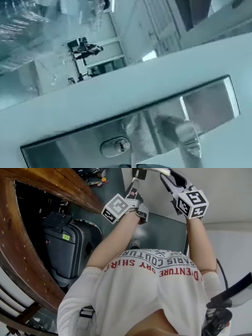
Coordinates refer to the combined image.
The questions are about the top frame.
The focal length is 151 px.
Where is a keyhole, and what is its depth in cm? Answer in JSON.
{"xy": [114, 147], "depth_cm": 19.2}
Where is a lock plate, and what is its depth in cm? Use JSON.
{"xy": [72, 155], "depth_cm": 18.5}
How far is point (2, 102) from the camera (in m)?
1.31
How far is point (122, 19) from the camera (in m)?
4.04
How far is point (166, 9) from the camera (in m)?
2.48
